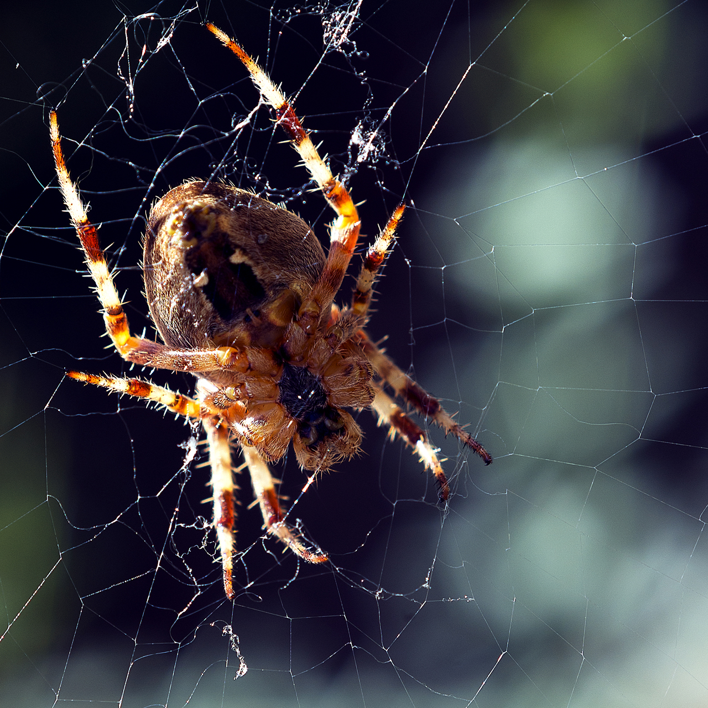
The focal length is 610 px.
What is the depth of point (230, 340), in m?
0.03
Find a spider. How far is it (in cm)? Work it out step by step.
Position in the image: (262, 329)
Edge pixels: (207, 23), (326, 558)
Apparent size = √((326 - 207)² + (558 - 23)²) = 548 px
Physical size ≈ 2.4 cm
Distance from the camera = focal length × physical size / apparent size = 610 × 2.4 / 548 = 2.7 cm
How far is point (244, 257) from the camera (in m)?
0.03
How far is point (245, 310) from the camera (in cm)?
2.6
